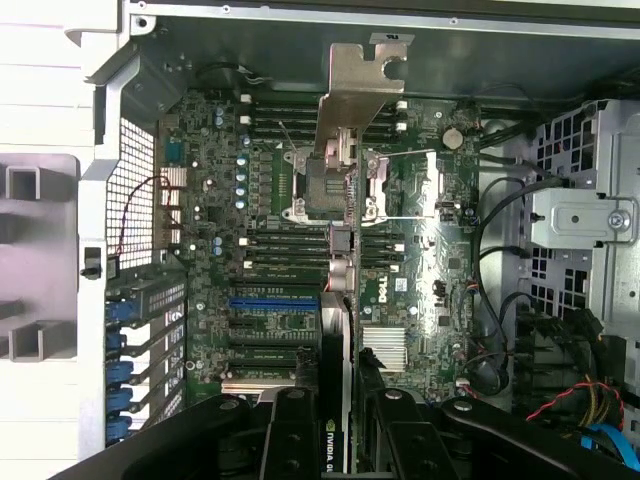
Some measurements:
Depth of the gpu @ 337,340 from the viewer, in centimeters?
13.9 centimeters
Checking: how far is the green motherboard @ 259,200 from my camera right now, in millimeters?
378 millimeters
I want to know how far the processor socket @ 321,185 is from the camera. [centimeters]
38.4 centimeters
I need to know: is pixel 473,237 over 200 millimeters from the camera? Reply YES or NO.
YES
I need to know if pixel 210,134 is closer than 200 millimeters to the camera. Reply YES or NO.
NO
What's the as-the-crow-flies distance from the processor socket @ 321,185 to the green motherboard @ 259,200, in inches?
2.4 inches
